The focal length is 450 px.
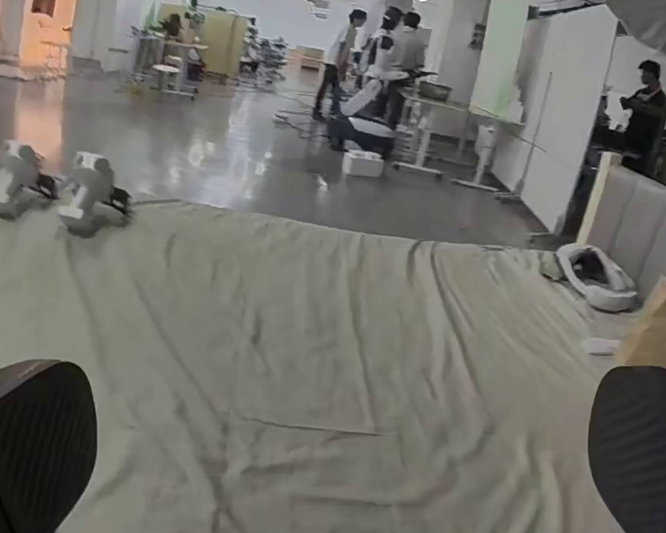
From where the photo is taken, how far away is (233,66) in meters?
6.64

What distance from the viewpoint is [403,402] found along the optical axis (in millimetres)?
706

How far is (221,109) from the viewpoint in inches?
211.30

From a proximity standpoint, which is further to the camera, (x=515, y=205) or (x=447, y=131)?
(x=447, y=131)

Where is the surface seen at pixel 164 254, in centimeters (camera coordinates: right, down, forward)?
(-38.2, -1.5, 97.2)

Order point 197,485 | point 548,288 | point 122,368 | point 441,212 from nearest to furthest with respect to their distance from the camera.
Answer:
point 197,485
point 122,368
point 548,288
point 441,212

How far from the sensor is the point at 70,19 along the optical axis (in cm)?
566.6

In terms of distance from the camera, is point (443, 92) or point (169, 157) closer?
point (169, 157)

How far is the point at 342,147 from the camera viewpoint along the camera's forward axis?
434.9 centimetres

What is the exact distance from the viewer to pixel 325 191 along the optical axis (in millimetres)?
3303

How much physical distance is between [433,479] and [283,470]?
0.20 m

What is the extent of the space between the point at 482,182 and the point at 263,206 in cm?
253.7

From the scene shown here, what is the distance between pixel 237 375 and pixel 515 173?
3.89 m

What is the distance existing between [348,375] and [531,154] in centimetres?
353.5

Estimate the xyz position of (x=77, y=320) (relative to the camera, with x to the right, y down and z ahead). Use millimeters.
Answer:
(-433, 114, 693)

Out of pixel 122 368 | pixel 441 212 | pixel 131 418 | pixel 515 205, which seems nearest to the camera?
pixel 131 418

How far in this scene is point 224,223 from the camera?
119.3 cm

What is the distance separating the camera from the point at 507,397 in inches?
29.43

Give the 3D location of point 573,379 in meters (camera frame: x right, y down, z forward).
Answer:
(0.472, 0.251, 0.808)

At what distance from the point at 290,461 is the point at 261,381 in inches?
6.21

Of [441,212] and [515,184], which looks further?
[515,184]

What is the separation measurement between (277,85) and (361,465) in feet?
23.13

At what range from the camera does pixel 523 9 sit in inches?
137.19
